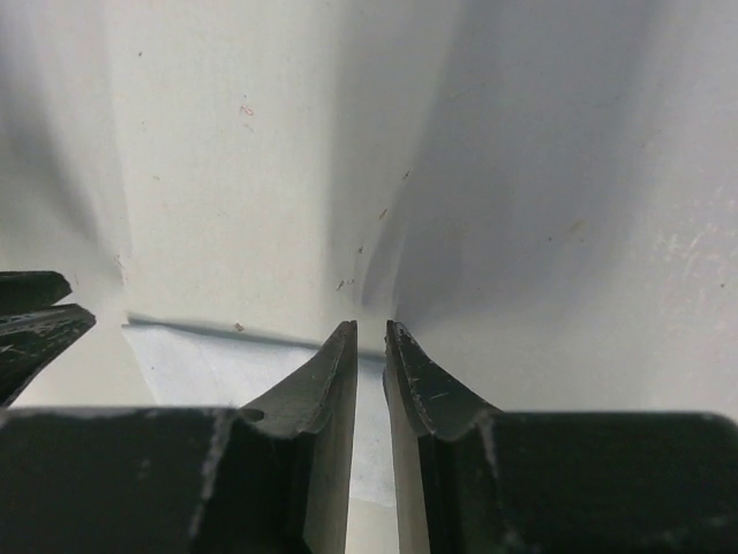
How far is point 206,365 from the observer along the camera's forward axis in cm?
20.5

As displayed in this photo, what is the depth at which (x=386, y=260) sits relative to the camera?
0.473ft

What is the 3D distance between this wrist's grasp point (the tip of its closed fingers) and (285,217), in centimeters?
4.9

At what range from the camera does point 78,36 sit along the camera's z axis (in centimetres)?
16.6

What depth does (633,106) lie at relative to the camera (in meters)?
0.101

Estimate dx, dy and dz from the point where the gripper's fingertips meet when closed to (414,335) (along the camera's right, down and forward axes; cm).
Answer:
(1.5, 0.1, 0.1)

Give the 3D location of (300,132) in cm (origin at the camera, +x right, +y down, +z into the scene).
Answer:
(-2.3, -4.6, 14.1)

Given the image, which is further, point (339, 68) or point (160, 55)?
point (160, 55)

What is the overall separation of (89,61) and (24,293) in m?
0.105

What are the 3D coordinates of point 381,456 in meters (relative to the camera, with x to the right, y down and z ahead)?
(0.003, 0.070, 0.179)

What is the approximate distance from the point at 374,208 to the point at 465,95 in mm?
42

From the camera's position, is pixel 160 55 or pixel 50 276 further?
pixel 50 276

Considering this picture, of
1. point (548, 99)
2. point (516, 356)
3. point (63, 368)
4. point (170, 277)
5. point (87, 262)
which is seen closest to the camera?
point (548, 99)

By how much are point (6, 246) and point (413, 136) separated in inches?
9.73

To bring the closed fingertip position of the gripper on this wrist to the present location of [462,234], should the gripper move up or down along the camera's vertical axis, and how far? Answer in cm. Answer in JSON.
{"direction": "up", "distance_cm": 3.0}

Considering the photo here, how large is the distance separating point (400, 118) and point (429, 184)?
2.0 cm

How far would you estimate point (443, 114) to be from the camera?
0.393ft

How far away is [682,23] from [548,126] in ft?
0.103

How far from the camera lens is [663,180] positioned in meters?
0.104

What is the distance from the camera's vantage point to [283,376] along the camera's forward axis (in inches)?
7.30

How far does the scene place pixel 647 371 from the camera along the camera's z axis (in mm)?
121

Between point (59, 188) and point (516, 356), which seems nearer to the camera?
point (516, 356)

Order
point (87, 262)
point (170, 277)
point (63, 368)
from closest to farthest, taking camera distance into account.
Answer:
point (170, 277), point (87, 262), point (63, 368)

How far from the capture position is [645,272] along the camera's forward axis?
113mm

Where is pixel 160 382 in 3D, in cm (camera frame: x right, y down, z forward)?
(-10.9, 5.2, 22.9)

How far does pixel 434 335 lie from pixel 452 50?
0.273 ft

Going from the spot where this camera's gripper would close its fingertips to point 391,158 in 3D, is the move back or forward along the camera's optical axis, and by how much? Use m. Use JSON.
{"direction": "back", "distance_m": 0.019}
